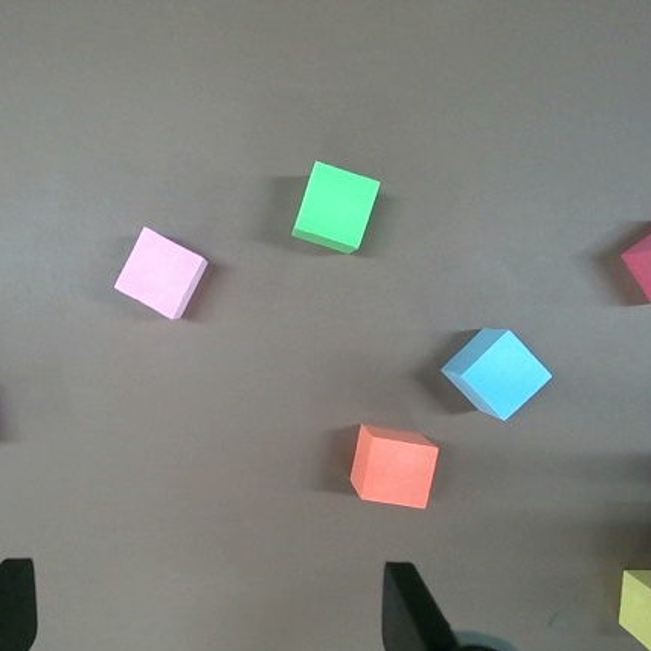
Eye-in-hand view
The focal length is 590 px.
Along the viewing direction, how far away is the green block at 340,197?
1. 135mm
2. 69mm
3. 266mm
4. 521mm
4
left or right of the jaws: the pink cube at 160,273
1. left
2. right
1
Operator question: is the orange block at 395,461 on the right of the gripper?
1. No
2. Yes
2
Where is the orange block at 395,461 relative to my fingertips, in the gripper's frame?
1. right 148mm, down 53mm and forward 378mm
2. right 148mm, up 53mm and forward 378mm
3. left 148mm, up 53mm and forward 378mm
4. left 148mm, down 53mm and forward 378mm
1
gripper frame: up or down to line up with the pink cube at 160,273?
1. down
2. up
2
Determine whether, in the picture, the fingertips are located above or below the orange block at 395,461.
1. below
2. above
1
